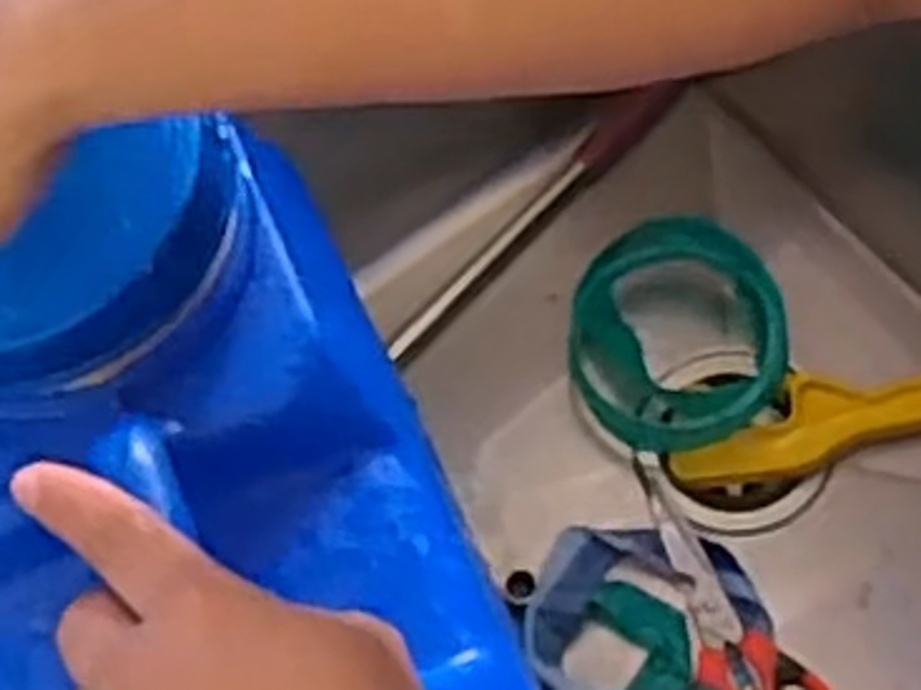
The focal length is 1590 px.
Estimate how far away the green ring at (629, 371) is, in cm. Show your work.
Edges: (669, 215), (669, 463)
Real span ≈ 14.6 cm
Span in pixels = 463 − 215 = 248 px
Depth = focal length × real span ÷ span in pixels = 1590 × 14.6 ÷ 248 = 93.6 cm
